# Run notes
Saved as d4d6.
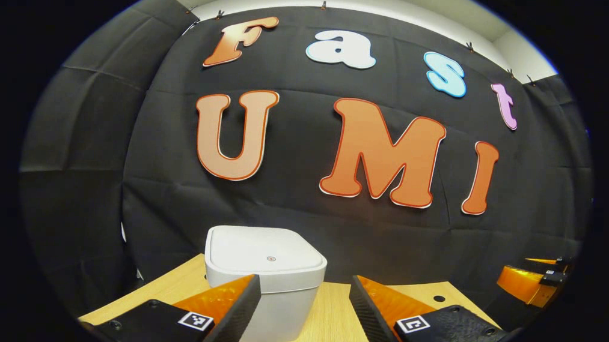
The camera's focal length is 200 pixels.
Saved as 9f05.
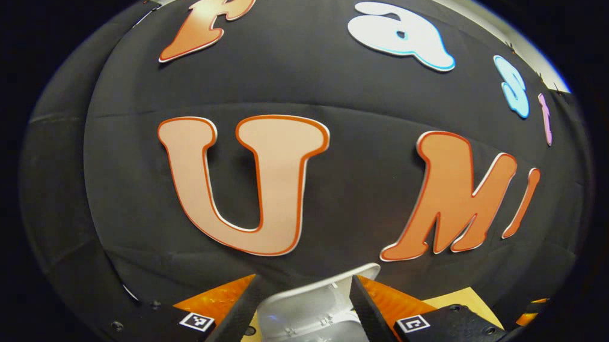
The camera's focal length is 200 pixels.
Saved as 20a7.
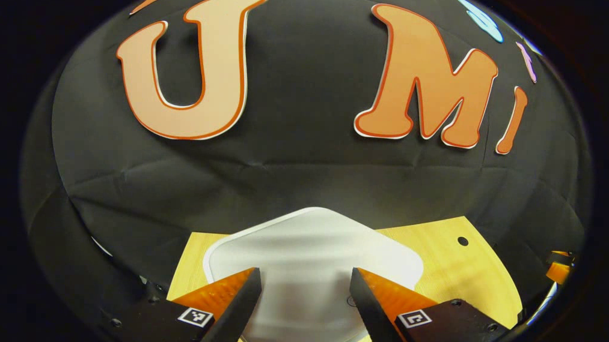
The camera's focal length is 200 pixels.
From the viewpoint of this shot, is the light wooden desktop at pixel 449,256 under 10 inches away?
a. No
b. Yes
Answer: a
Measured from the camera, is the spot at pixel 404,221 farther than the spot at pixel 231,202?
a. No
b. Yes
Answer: b
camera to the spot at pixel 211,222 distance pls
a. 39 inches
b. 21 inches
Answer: b
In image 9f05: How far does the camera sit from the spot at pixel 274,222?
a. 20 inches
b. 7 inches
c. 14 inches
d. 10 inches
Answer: c
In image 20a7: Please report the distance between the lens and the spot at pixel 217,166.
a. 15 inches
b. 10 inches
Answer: a
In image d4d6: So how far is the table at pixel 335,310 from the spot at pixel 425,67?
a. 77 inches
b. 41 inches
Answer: b
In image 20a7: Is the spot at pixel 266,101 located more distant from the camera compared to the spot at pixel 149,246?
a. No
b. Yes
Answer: a
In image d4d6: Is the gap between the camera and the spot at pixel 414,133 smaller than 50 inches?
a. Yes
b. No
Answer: a
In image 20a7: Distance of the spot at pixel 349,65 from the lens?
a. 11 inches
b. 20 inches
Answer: a
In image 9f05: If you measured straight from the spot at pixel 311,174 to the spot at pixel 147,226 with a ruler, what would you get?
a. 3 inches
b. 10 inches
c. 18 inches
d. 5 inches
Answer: c
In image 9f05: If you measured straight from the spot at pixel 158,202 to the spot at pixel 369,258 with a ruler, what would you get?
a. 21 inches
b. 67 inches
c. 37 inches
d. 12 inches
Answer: a
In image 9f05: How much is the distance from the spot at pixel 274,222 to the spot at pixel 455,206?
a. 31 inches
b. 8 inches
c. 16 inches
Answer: c
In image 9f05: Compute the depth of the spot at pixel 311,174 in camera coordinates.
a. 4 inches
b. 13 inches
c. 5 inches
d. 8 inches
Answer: b
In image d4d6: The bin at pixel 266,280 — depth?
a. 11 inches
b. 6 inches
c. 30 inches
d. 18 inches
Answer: a
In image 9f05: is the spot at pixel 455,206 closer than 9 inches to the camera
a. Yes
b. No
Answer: b
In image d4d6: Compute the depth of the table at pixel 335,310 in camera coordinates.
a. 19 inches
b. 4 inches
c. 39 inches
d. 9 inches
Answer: a
